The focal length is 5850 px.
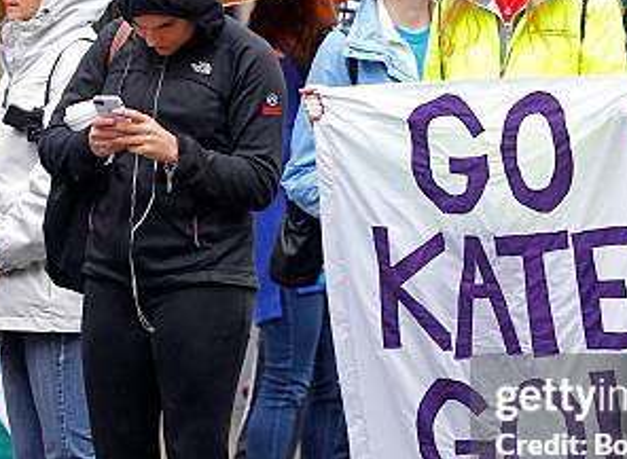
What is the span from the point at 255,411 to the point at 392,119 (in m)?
5.01

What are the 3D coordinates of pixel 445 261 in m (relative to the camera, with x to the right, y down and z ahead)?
(0.35, 0.08, 15.26)

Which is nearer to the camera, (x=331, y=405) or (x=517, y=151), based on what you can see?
(x=517, y=151)

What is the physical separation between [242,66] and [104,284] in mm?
636

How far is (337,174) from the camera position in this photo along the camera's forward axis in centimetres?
1544

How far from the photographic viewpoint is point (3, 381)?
16.2 metres

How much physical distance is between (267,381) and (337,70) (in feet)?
12.4

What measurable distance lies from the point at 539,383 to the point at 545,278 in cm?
29

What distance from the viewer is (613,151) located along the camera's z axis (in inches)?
593

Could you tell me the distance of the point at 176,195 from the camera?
1414 cm

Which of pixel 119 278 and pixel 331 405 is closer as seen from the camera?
pixel 119 278

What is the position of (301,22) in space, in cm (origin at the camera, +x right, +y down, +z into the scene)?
(-4, -70, 1980)

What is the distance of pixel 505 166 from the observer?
15131mm

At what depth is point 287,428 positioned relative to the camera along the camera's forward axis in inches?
793

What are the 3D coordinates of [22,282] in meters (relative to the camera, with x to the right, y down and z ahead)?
(-0.79, 0.14, 15.82)

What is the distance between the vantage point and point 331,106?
15.4 m

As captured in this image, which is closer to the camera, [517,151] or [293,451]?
[517,151]

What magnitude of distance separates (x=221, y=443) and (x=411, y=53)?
2268 millimetres

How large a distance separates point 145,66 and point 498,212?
1183 millimetres

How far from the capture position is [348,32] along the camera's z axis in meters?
16.5

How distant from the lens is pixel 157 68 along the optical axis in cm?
1445
